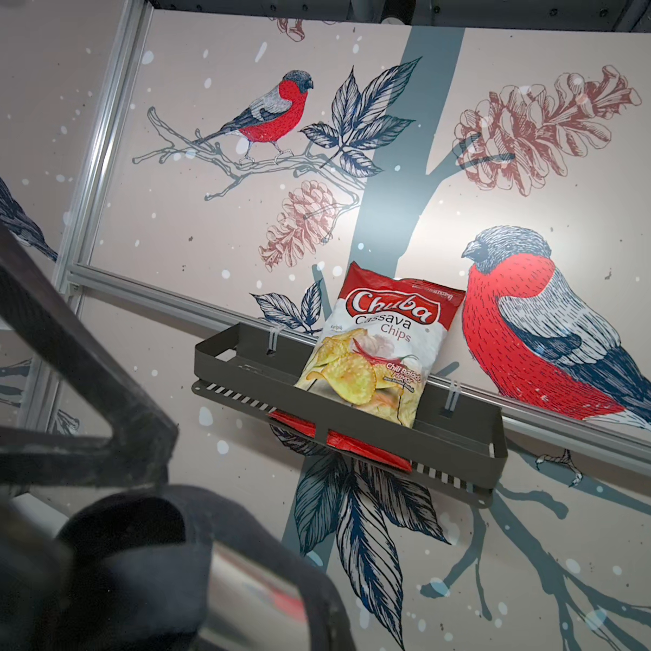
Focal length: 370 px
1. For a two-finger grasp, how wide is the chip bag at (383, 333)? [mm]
The chip bag at (383, 333): about 160 millimetres.
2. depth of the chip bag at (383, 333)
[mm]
That's 491 millimetres.
